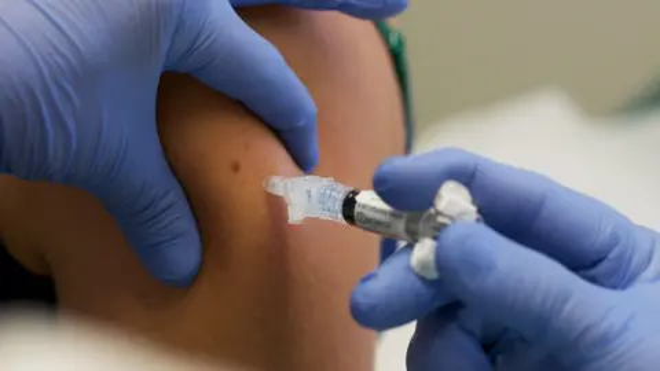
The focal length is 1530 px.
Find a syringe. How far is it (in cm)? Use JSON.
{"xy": [377, 212], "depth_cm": 43.9}
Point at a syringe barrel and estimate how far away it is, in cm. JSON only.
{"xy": [388, 217], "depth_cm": 43.7}
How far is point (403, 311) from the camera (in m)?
0.430
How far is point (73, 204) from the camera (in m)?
0.497
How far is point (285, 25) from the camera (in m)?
0.517
